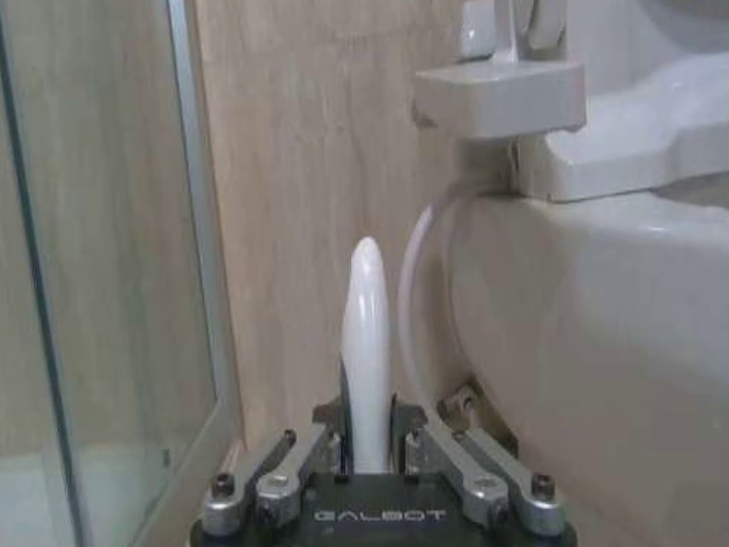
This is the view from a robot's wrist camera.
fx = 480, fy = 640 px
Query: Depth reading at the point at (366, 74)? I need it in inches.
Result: 29.6 inches
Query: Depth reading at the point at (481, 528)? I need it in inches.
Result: 4.6 inches
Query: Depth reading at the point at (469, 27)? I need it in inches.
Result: 23.9 inches
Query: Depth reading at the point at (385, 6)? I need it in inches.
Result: 28.9 inches
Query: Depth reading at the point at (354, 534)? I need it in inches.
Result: 4.4 inches
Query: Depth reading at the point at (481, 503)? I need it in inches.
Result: 4.7 inches
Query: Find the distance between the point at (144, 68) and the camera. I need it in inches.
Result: 25.7 inches
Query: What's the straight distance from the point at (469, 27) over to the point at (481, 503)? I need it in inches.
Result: 22.5 inches
